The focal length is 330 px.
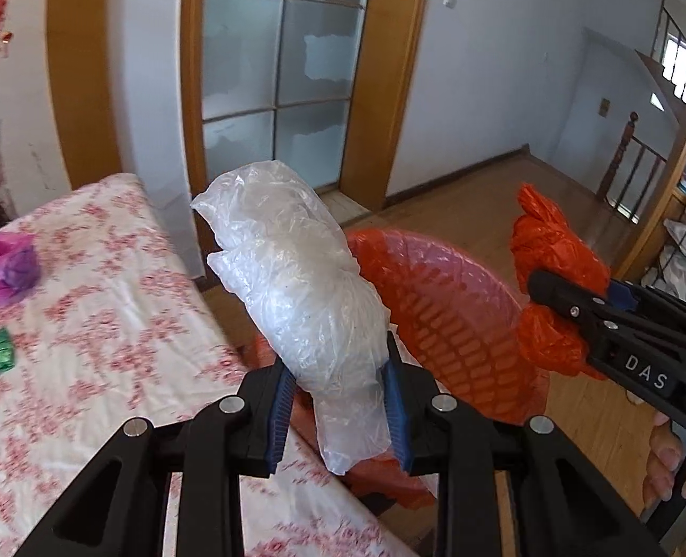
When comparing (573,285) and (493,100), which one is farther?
(493,100)

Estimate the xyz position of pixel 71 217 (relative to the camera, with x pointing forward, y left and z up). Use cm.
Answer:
(31.5, 35.9, 7.5)

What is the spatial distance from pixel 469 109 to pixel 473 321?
1.976 meters

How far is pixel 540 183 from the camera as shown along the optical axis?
264.5cm

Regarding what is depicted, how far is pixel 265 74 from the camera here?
1128 mm

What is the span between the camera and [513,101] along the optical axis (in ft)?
7.316

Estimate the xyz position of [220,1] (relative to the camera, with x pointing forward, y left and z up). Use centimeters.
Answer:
(78.4, 43.5, 97.3)

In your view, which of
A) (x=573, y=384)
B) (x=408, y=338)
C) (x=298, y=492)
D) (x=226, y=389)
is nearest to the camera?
(x=298, y=492)

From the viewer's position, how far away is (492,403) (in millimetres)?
321

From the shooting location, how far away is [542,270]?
15.7 cm

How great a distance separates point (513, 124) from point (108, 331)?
10.598ft

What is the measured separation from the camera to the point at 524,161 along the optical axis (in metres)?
3.035

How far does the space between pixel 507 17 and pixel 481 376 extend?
2.340 metres

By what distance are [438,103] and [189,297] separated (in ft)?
5.776

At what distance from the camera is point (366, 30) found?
4.023 ft

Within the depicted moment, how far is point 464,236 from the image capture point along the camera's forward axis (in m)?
1.745

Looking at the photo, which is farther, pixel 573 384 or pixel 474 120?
pixel 474 120

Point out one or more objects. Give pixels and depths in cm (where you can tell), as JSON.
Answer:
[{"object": "table", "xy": [103, 340], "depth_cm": 21.3}, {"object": "crumpled clear plastic bag", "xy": [299, 282]}, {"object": "red basket", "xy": [452, 319], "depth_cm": 40.9}, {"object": "stair railing", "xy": [627, 155]}]
